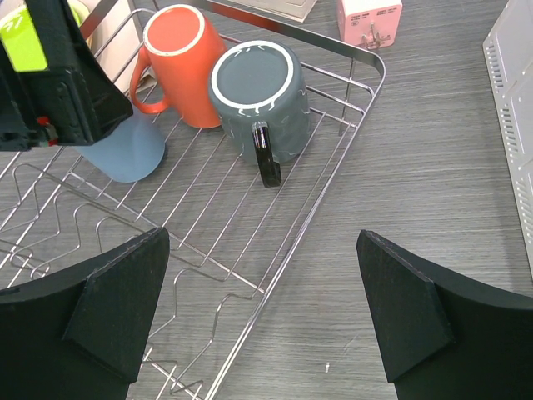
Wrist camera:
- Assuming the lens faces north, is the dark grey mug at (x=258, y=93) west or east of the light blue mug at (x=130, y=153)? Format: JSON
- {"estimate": "east"}
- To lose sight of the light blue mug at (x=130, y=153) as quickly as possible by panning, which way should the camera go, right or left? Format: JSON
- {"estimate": "right"}
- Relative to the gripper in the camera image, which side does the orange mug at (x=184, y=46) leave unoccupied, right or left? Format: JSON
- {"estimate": "right"}
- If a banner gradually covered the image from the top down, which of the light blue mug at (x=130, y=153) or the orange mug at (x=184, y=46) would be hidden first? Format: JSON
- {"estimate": "the orange mug"}
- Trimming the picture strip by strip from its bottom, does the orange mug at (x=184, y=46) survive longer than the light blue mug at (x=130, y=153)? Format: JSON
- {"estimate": "yes"}
